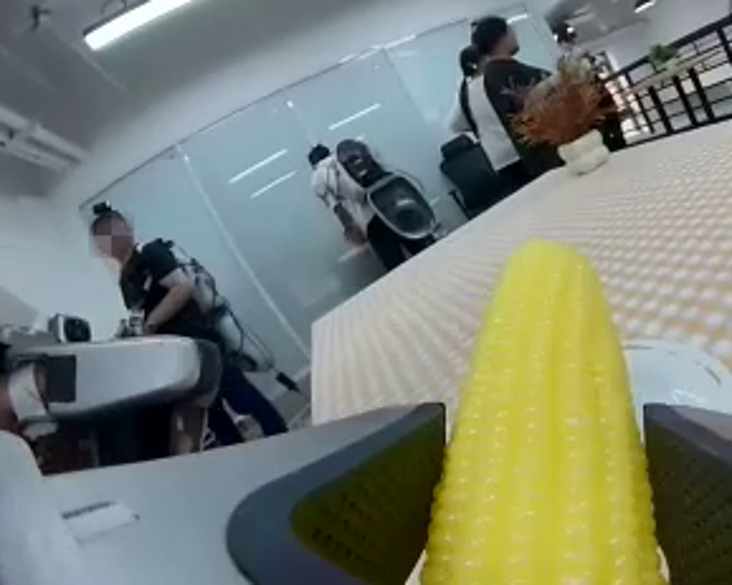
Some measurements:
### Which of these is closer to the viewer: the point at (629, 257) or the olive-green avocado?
olive-green avocado not visible

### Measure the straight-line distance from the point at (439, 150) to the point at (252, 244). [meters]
1.93 m

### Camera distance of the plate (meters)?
0.14 m

